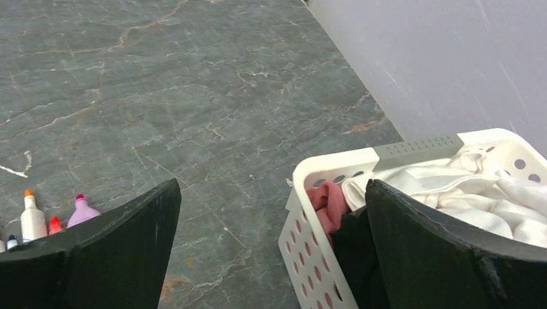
If I'm looking through this camera, how far away is point column 539, row 234?

~16.5 cm

closest to cam between point column 384, row 264 and point column 196, row 291?

point column 384, row 264

Depth order question: does point column 323, row 104 come after point column 129, row 270 going away from the camera?

yes

Ranking point column 31, row 18 and point column 253, row 287 by distance from the camera, which comes out farther?

point column 31, row 18

